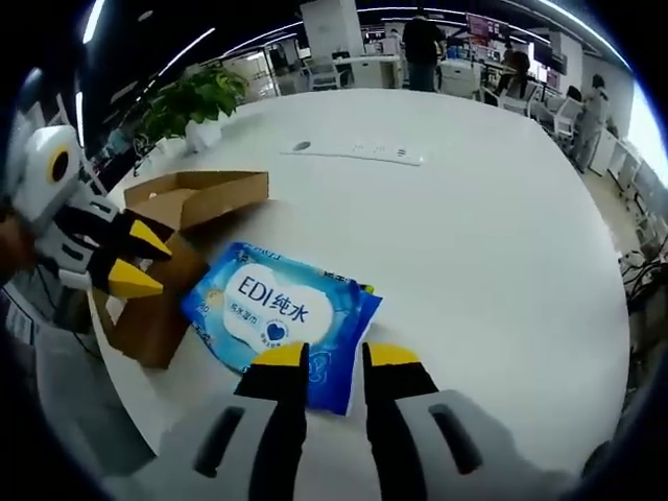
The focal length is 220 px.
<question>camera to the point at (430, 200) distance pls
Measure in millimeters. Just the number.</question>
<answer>274</answer>
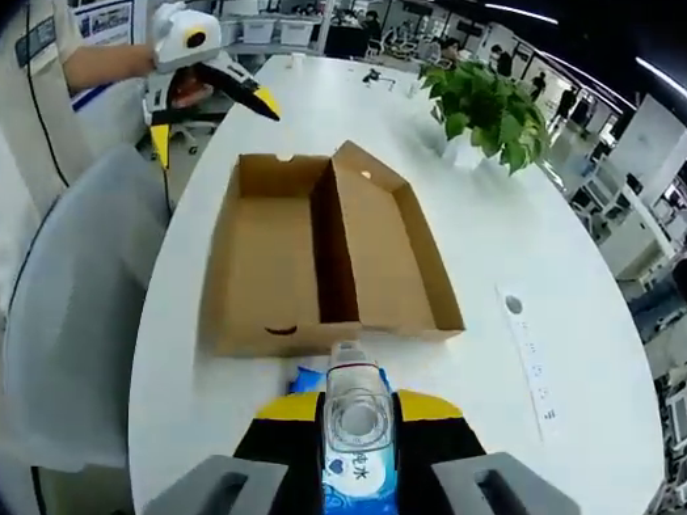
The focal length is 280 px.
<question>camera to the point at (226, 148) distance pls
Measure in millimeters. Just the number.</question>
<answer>561</answer>
